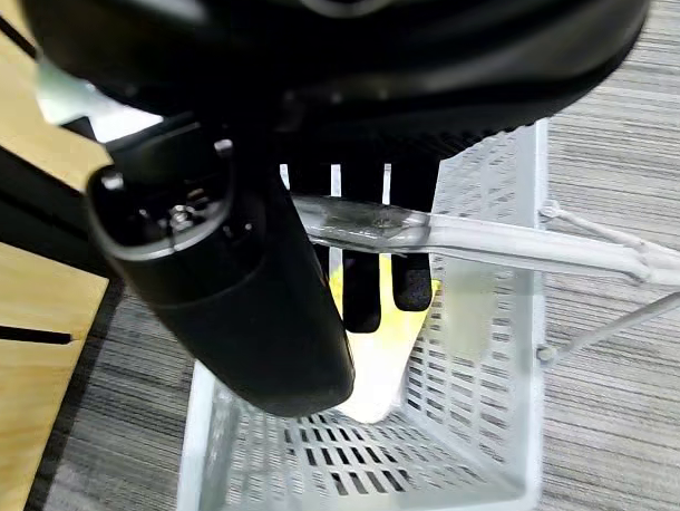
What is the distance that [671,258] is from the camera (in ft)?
0.404

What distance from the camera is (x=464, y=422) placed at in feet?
0.900

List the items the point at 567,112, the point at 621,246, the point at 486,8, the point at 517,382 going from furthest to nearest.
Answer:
the point at 567,112, the point at 517,382, the point at 621,246, the point at 486,8

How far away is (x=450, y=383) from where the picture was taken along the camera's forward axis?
0.297m

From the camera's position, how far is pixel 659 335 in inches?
19.84

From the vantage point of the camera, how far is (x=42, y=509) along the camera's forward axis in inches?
20.99

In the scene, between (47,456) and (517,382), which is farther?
(47,456)

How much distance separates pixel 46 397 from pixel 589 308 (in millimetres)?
830

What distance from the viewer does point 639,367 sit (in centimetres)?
49.5

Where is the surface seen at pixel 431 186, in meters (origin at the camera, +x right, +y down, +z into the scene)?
(0.031, -0.023, 0.117)

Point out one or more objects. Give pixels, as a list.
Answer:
- white basket (484, 362)

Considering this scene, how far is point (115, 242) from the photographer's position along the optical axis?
0.051 meters

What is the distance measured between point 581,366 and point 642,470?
0.155 m

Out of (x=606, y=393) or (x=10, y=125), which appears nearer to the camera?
(x=10, y=125)

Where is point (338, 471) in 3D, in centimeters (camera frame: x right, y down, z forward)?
(-0.1, 15.3, 23.2)

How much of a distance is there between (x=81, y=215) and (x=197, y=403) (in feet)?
1.395

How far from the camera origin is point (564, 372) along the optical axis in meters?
0.508

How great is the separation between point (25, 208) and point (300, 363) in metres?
0.500
